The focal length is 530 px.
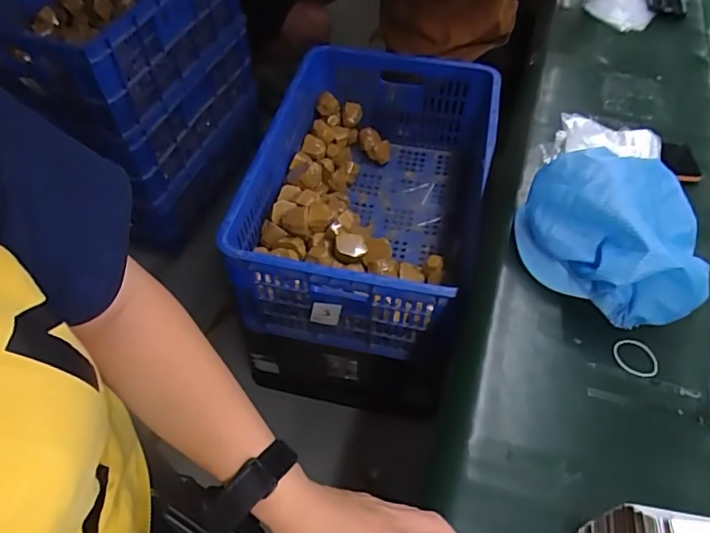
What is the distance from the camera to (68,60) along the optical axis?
1041 millimetres

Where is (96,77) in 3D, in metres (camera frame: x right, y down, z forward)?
(-0.523, -0.382, 1.074)

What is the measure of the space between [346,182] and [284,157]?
0.555 feet

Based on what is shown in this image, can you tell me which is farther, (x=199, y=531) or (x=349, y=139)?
(x=349, y=139)

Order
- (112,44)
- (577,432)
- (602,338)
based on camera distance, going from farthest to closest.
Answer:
(112,44) > (602,338) > (577,432)

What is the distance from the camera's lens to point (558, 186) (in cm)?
63.4

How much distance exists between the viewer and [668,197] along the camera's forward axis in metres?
0.642

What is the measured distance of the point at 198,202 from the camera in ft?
4.773

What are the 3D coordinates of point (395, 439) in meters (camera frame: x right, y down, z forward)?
(0.096, 0.410, 1.261)

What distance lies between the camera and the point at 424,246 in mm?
1106

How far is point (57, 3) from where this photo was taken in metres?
1.264

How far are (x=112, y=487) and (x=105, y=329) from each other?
0.444ft

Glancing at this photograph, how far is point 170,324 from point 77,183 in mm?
117

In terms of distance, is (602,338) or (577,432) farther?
(602,338)

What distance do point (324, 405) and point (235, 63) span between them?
37.55 inches

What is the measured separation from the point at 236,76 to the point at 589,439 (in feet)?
4.313

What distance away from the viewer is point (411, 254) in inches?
43.43

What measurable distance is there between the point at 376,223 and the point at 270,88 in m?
0.985

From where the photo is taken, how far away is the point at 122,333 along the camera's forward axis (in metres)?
0.348

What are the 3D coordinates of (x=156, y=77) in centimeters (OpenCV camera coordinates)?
(-44.8, -42.7, 120.0)

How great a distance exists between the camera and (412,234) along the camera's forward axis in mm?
1126

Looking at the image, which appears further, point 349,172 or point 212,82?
point 212,82

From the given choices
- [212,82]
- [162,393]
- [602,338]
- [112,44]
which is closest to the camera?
[162,393]
